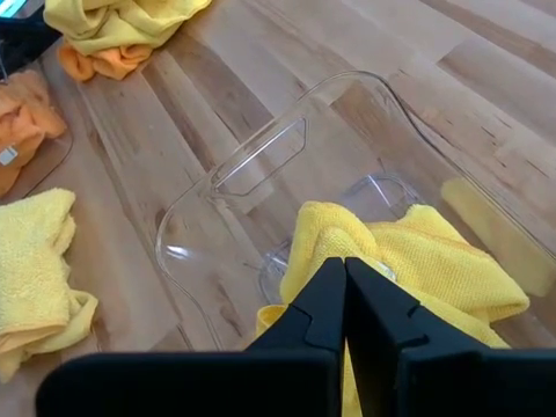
Input: What's the depth of the yellow towel at column 432, row 261 in this frame? I need it in mm. Tell me briefly.
Output: Maybe 211mm.
Input: Say which is more distant from the camera: point column 431, row 214 or point column 299, row 81. Answer in a sentence.
Output: Point column 299, row 81 is further away.
Input: Is point column 172, row 165 in front of point column 12, row 301, as seen from the camera? (yes/no)
Output: no
Input: Of point column 433, row 241 and point column 262, row 224, which has the smaller depth? Tell me briefly.
Output: Point column 433, row 241, it seems.
Input: how far apart point column 433, row 241 and point column 172, row 165
I need it in mm. Tell me briefly.
Output: About 291mm, straight-line.
Input: How far back from the lens is point column 104, row 19? I need it in mm. Answer in a sentence.
Output: Point column 104, row 19 sits about 494mm away.
